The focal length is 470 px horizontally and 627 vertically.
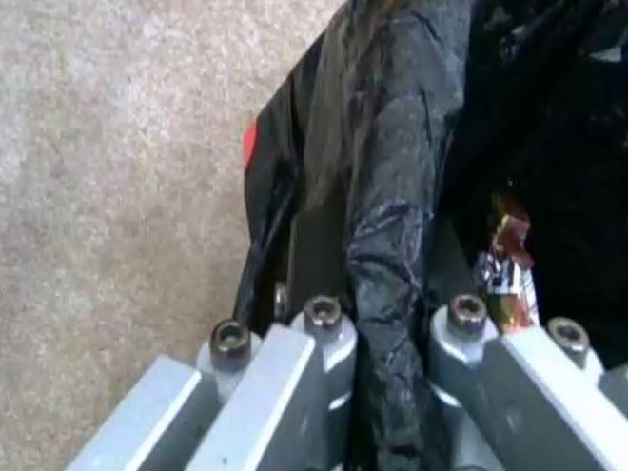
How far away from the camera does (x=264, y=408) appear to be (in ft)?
0.24

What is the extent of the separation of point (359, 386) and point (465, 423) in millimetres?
21

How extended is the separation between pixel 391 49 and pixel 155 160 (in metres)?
0.29

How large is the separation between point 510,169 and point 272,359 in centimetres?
18.4

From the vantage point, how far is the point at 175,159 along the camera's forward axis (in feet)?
1.23

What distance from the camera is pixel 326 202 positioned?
124 millimetres

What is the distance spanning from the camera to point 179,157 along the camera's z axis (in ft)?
1.24

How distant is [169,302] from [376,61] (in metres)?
0.26

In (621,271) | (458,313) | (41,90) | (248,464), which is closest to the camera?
(248,464)

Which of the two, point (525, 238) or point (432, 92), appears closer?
point (432, 92)

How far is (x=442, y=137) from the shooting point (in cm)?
10.7

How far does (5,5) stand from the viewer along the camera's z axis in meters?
0.36

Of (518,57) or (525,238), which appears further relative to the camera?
(525,238)

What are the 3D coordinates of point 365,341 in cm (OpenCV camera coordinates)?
(1.0, 1.6, 9.3)

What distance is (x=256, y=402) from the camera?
7.4 cm

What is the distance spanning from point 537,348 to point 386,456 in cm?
3.0

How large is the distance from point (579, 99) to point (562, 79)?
0.01 m

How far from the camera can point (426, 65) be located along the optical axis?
11.0cm

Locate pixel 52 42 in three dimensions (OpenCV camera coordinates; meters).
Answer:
(-0.209, -0.116, 0.369)

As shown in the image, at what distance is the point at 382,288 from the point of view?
0.10 m

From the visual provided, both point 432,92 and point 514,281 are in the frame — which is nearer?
point 432,92

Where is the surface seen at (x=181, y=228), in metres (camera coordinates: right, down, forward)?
(-0.101, -0.004, 0.358)

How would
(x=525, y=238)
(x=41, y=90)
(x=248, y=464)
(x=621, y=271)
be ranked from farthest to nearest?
(x=41, y=90) > (x=525, y=238) > (x=621, y=271) > (x=248, y=464)
